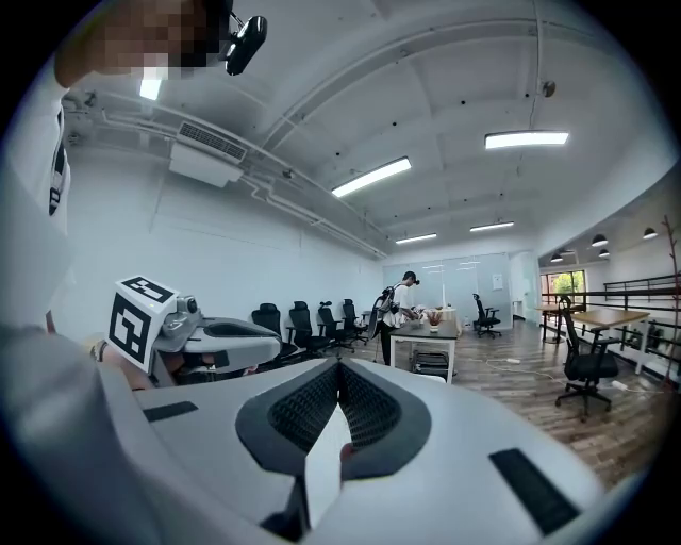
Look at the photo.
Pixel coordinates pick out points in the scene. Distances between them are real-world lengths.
the spot at pixel (x=304, y=288) distance from the spot at pixel (x=338, y=265):
1.24 metres
point-to-point distance the spot at pixel (x=321, y=283)–the spot at pixel (x=345, y=152):
2.63 metres
distance from camera to the spot at pixel (x=304, y=288):
3.20 metres
measured depth of the spot at pixel (x=400, y=261):
5.41 metres
